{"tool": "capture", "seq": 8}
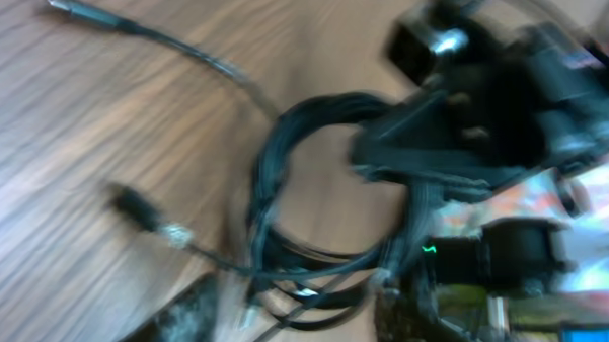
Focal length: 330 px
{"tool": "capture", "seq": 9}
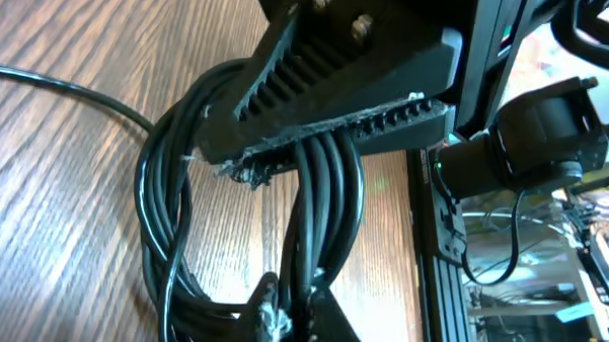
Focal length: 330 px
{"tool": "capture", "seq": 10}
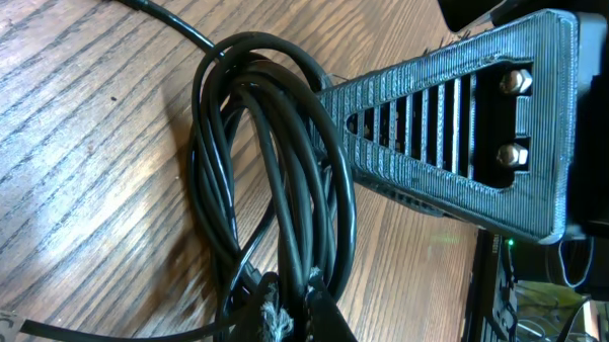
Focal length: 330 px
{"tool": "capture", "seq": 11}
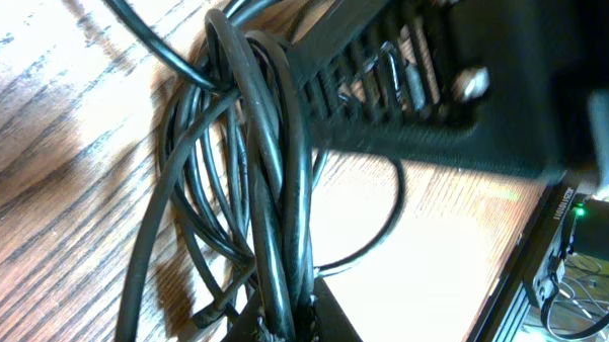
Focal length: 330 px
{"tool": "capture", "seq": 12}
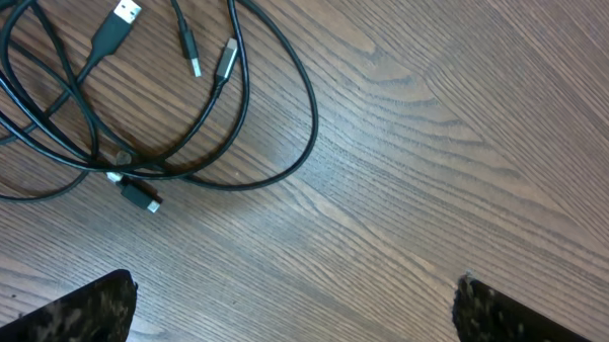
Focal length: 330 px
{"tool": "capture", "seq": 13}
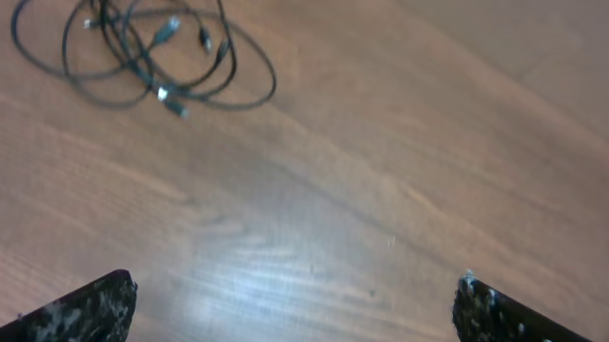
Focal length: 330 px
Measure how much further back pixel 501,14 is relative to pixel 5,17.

About 23 centimetres further away.

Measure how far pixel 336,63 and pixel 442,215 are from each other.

They're about 28 centimetres apart.

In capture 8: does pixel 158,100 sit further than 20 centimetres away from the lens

no

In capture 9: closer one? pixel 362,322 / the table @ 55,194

The table @ 55,194 is closer to the camera.

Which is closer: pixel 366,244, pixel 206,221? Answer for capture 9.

Going with pixel 206,221.

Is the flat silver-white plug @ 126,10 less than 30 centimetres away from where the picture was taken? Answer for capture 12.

yes

